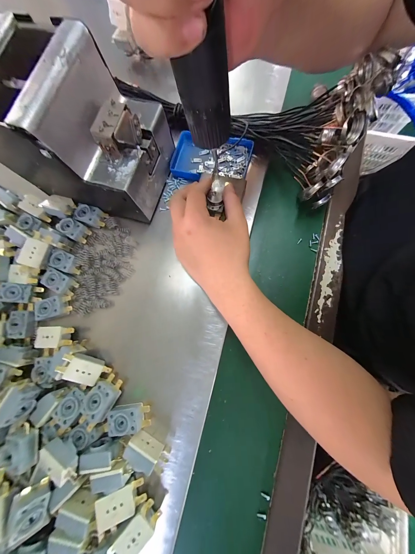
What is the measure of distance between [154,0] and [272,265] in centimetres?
25.5

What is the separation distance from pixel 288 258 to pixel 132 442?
304 millimetres

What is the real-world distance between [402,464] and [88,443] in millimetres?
310

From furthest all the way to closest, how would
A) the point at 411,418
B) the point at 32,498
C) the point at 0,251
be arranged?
the point at 0,251 > the point at 32,498 > the point at 411,418

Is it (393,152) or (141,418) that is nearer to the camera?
(141,418)

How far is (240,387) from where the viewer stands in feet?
1.596

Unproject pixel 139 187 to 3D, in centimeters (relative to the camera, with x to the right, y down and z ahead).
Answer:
(-8.4, -11.1, 24.0)

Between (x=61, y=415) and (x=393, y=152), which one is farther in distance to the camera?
(x=393, y=152)

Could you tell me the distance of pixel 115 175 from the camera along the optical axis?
22.2 centimetres

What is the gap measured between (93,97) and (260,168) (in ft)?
0.754

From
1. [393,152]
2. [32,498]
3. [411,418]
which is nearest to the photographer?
[411,418]

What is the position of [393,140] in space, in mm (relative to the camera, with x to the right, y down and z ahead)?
(800, -586, 832)

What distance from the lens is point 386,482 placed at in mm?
167

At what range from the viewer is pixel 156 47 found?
0.325 feet

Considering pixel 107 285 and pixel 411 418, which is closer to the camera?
pixel 411 418

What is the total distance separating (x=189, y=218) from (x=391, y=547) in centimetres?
114.1

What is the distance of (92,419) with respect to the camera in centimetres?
22.2

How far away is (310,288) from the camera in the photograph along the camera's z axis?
0.907ft

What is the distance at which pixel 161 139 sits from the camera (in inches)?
11.15

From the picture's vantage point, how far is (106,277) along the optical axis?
0.278 meters

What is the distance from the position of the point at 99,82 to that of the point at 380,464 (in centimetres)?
46.1

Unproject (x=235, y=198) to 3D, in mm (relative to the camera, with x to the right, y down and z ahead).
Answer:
(34, -95, 235)

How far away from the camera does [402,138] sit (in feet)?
2.670
